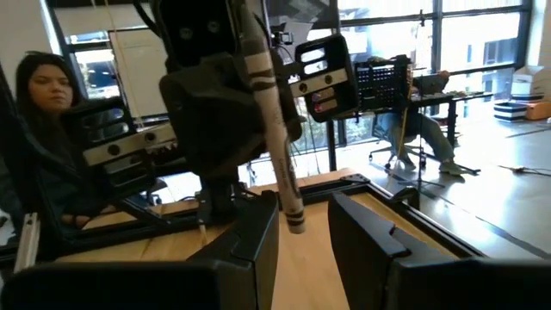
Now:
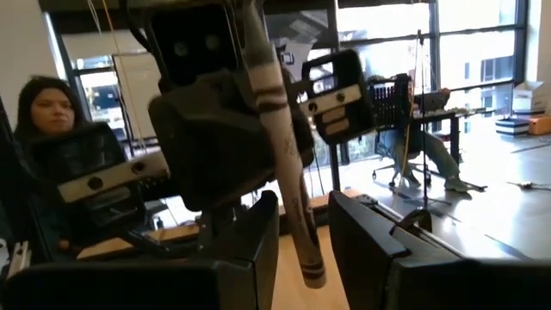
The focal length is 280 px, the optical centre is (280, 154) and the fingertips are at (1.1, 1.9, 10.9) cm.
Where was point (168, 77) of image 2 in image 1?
[174, 58]
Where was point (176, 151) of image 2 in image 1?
[182, 123]
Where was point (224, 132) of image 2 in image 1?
[226, 108]
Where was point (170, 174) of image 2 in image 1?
[177, 143]
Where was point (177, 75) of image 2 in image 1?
[182, 56]
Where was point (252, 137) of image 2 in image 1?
[247, 110]
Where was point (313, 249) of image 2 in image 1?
[295, 200]
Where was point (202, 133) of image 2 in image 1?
[207, 109]
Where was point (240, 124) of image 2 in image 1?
[238, 100]
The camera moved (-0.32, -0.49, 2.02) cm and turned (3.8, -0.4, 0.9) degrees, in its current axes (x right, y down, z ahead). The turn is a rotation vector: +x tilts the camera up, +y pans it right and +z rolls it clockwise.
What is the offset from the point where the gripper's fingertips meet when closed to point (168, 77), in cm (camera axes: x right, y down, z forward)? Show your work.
In image 1: (174, 58)
Lens distortion: small
Corrected for the turn = (174, 58) rotated by (-3.8, 0.4, -0.9) degrees = (177, 80)
Shift in x = 177 − 168 = 9 px, too small to triangulate
Depth ≈ 16.2 cm
Right of the camera = (x − centre x) × depth / focal length = (168 − 280) × 16.2 / 280 = -6.5 cm
Down from the camera = (y − centre y) × depth / focal length = (77 − 154) × 16.2 / 280 = -4.5 cm
Offset = (right, down, depth) − fingertips = (-6.5, -4.5, 16.2) − (1.1, 1.9, 10.9) = (-7.6, -6.4, 5.3) cm
Is that point where the fingertips would close? no
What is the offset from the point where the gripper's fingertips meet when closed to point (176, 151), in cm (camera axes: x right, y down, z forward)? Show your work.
In image 1: (182, 123)
Lens distortion: small
Corrected for the turn = (182, 123) rotated by (-3.8, 0.4, -0.9) degrees = (184, 143)
Shift in x = 184 − 176 = 8 px, too small to triangulate
Depth ≈ 12.8 cm
Right of the camera = (x − centre x) × depth / focal length = (176 − 280) × 12.8 / 280 = -4.8 cm
Down from the camera = (y − centre y) × depth / focal length = (151 − 154) × 12.8 / 280 = -0.1 cm
Offset = (right, down, depth) − fingertips = (-4.8, -0.1, 12.8) − (1.1, 1.9, 10.9) = (-5.9, -2.0, 1.9) cm
Is that point where the fingertips would close? no
